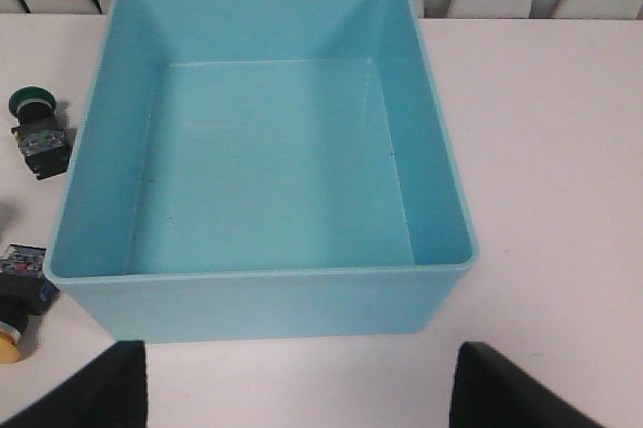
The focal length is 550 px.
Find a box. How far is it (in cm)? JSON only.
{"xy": [264, 187], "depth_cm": 46.1}
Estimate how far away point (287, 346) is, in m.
0.392
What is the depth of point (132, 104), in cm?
45.7
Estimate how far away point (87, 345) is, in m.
0.389
